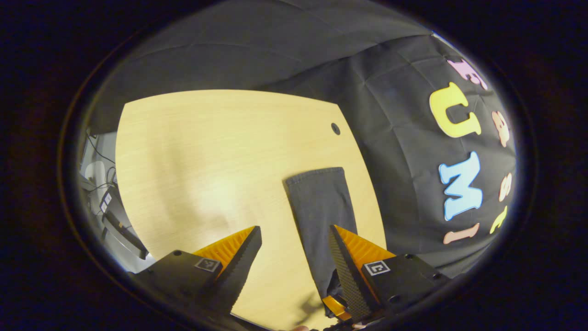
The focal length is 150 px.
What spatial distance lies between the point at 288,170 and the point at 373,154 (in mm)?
554

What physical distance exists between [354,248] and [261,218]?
0.212 m

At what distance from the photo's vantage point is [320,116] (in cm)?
50.4

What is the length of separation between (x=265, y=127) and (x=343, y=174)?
12.02 inches

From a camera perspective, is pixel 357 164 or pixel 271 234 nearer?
pixel 271 234

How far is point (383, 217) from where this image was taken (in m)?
0.655

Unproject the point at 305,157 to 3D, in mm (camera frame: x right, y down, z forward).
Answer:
(29, -27, 388)

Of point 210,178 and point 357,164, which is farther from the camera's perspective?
point 357,164

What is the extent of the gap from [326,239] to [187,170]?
1.200 ft

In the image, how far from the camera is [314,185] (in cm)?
37.6

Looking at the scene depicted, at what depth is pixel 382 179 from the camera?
2.149ft

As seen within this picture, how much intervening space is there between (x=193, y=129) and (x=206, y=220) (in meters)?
0.195

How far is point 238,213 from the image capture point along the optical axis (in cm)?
24.0

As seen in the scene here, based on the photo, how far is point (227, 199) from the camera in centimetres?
23.6

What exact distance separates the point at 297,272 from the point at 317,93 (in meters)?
1.075

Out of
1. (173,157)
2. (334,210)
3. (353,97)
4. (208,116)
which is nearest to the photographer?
(173,157)

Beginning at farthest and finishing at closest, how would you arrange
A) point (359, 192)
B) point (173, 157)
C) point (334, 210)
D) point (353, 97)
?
point (353, 97) → point (359, 192) → point (334, 210) → point (173, 157)

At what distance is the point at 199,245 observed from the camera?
17.4 cm

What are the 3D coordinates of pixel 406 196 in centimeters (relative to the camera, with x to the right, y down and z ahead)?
(56.8, 17.0, 56.5)

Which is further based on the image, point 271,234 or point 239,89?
point 239,89

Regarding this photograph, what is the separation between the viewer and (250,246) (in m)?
0.101

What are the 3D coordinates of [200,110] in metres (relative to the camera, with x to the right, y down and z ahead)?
(-0.201, -0.138, 0.242)

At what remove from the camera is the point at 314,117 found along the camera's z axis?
47.9 centimetres
